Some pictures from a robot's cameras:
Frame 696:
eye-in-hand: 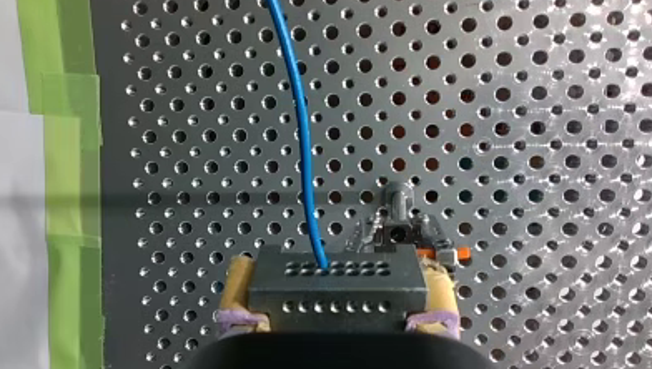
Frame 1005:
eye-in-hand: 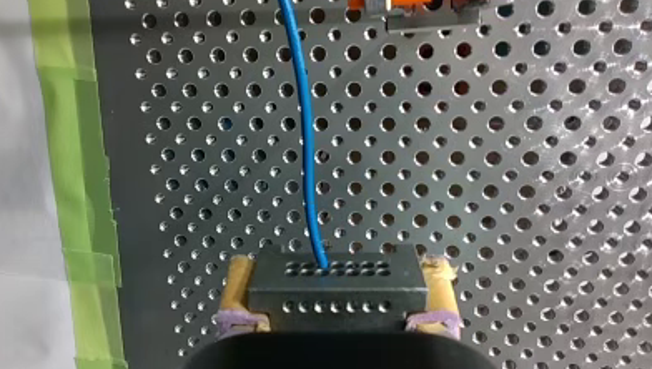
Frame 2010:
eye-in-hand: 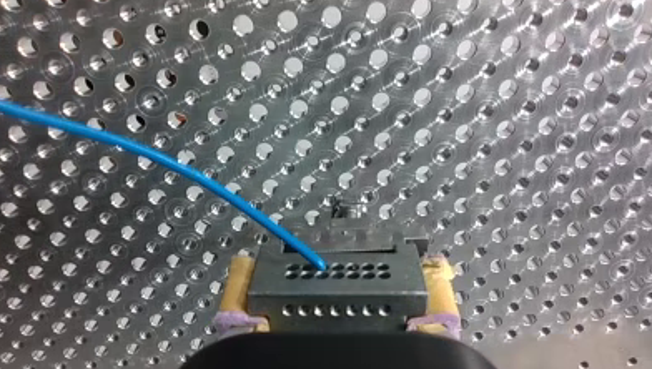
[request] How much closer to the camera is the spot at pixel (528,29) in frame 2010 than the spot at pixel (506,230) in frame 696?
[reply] 6.4 cm
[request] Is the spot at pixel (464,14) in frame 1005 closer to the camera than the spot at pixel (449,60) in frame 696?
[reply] Yes
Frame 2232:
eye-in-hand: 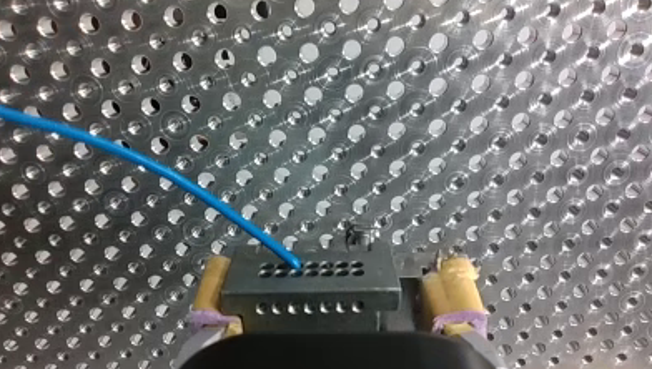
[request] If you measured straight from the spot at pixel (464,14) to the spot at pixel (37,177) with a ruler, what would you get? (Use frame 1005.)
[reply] 28.7 cm
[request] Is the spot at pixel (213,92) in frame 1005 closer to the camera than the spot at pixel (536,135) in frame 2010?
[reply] No
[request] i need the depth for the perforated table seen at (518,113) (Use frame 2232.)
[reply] 24.7 cm
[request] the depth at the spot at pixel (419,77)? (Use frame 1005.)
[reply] 28.1 cm
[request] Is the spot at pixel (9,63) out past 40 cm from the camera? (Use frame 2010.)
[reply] No
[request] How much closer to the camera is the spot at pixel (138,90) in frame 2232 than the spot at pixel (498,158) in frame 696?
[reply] 4.8 cm
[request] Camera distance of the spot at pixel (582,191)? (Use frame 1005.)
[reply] 28.5 cm
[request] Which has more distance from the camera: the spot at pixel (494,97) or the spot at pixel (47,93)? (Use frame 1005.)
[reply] The spot at pixel (47,93)
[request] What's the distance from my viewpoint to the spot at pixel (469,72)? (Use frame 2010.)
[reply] 23.9 cm
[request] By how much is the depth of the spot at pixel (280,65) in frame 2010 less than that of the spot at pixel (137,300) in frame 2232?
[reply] 5.5 cm
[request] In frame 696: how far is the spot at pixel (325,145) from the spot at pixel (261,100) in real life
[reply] 4.8 cm
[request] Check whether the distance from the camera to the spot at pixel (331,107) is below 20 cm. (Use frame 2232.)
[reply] No
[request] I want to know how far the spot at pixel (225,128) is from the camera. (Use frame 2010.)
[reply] 25.0 cm
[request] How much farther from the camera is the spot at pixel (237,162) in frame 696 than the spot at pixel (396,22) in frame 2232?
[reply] 8.3 cm
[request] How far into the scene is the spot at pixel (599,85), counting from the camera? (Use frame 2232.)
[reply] 24.2 cm
